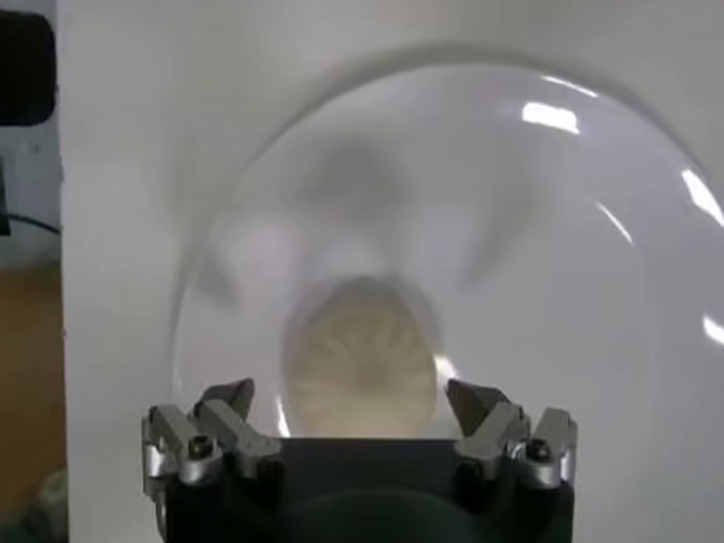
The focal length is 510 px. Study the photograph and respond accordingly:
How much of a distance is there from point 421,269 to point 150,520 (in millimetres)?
205

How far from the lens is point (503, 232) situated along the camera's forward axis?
0.954 feet

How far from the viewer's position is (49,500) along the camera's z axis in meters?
0.956

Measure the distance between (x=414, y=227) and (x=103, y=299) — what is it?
17.7 centimetres

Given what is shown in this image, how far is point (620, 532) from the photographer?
0.984ft

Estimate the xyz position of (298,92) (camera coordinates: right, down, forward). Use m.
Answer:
(-0.036, -0.100, 0.282)

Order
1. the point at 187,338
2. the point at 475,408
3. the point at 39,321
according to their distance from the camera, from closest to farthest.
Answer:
the point at 475,408
the point at 187,338
the point at 39,321

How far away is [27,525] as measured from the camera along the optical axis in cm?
88.1

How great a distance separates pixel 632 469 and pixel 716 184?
171 mm

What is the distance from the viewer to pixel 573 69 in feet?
0.974

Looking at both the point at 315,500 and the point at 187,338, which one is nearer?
the point at 315,500

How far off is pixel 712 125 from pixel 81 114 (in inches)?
14.10

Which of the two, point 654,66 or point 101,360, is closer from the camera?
point 101,360

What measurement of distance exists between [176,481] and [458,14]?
275mm

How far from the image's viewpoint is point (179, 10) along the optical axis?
0.905ft

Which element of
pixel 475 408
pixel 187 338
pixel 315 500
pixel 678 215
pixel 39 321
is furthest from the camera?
pixel 39 321

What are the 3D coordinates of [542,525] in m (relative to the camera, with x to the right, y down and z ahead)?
(0.046, 0.064, 0.132)

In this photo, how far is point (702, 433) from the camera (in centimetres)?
30.3

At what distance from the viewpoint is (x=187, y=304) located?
260mm

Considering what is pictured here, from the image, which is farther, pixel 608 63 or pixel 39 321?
pixel 39 321

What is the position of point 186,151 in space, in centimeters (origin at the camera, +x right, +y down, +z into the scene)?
(-9.8, -6.6, 27.6)

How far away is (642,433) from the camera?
0.986 ft

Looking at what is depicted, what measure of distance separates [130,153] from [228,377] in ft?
0.442
